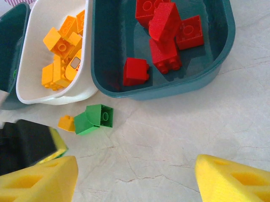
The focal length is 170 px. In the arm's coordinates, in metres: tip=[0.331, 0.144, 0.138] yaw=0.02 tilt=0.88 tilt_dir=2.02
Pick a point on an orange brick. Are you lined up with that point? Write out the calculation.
Orange brick: pixel (75, 63)
Spot straight below the gripper: (182, 159)
Gap right in the image ≈ -0.157 m
Gap up in the image ≈ 0.156 m
Image right, in the arm's axes = (cos(yaw), sin(yaw)) = (cos(0.02), sin(0.02)) = (1.000, 0.020)
Image up, in the arm's axes = (-sin(yaw), cos(yaw)) = (-0.020, 1.000)
Move = gap right × image right + gap up × image up = -0.157 × (1.000, 0.020) + 0.156 × (-0.020, 1.000) = (-0.160, 0.153) m
New position = tip + move = (0.331, 0.144) + (-0.160, 0.153) = (0.171, 0.297) m
Length of the move = √((-0.160)² + 0.153²) = 0.221 m
Lined up (within 0.02 m)? 0.221 ≥ 0.02, so no
